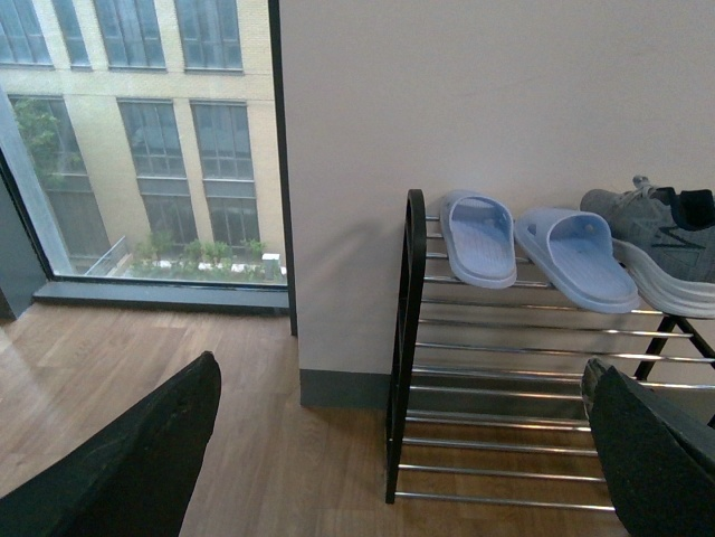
Q1. which direction does the grey shoe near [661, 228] need to be dragged to reach the light blue slipper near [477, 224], right or left?
A1. left

Q2. Compared with 20 cm, is the light blue slipper narrower?
A2. yes

